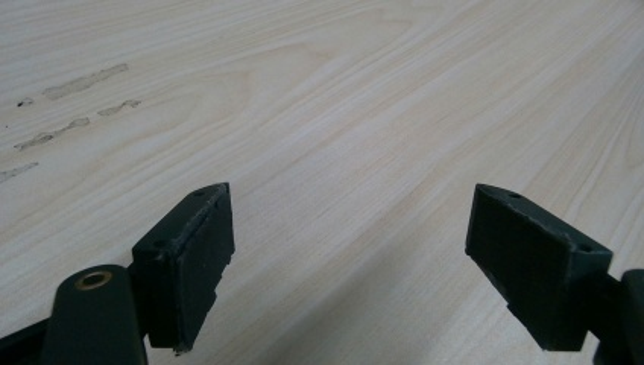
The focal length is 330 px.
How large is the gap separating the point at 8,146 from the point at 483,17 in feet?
1.02

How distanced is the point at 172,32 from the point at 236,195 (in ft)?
0.38

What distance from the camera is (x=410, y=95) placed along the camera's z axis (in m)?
0.20

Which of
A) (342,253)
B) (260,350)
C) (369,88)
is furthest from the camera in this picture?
(369,88)

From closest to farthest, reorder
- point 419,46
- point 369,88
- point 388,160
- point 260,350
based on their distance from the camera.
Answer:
point 260,350 < point 388,160 < point 369,88 < point 419,46

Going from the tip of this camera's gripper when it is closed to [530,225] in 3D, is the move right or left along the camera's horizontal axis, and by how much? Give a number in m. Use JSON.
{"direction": "right", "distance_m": 0.039}

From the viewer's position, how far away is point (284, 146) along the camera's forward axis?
16.5 centimetres

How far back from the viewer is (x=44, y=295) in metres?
0.12

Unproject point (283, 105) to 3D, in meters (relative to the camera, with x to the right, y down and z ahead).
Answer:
(-0.021, -0.042, 0.178)

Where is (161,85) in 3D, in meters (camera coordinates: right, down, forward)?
(-0.084, -0.051, 0.172)

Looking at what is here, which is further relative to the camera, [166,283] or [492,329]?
[492,329]

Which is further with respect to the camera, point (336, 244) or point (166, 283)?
point (336, 244)

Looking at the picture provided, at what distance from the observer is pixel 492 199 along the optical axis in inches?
3.46

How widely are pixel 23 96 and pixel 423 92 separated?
0.21 metres

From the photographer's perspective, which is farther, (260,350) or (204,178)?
(204,178)

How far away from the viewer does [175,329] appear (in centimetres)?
6.3

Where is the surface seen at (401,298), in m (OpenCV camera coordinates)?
(0.033, 0.048, 0.136)

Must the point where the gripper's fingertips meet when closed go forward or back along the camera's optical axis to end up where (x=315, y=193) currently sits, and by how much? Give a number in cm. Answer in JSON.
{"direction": "forward", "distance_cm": 4.1}

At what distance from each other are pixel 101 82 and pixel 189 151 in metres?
0.06

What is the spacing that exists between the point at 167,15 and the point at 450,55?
185mm

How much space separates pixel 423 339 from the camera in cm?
12.9

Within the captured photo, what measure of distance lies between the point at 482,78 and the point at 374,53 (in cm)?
7.5

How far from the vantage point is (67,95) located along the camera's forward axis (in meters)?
0.16

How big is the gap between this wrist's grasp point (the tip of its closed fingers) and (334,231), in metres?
0.04

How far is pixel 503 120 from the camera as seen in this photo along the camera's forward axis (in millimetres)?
201

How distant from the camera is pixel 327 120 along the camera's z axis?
178mm

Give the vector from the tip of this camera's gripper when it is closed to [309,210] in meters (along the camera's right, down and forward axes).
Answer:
(-0.016, 0.005, 0.036)
